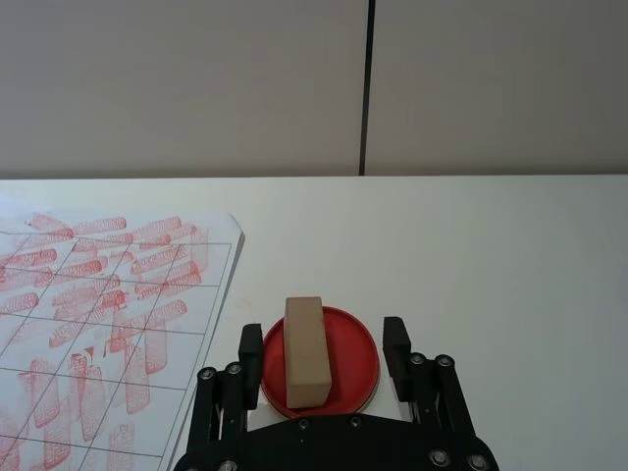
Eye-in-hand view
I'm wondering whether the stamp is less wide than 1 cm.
no

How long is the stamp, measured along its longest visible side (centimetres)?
5.3 cm

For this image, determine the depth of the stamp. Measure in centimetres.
18.4 cm

